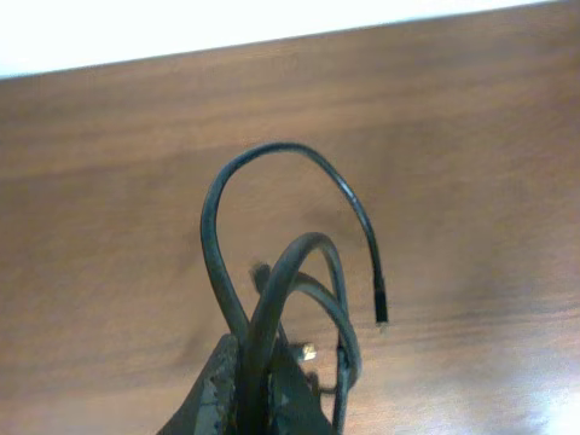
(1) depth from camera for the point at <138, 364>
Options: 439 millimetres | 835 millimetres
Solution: 439 millimetres
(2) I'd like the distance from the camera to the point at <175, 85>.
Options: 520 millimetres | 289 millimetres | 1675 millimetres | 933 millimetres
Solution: 520 millimetres
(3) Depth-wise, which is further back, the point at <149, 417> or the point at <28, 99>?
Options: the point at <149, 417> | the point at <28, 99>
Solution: the point at <28, 99>
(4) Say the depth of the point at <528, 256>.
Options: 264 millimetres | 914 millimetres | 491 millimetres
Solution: 491 millimetres
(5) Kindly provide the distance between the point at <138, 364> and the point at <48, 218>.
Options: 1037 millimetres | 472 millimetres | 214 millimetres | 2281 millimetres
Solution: 214 millimetres
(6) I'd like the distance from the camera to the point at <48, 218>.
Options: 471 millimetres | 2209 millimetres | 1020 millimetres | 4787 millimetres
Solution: 471 millimetres
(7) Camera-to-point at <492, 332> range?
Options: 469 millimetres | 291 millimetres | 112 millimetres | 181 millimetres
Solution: 469 millimetres
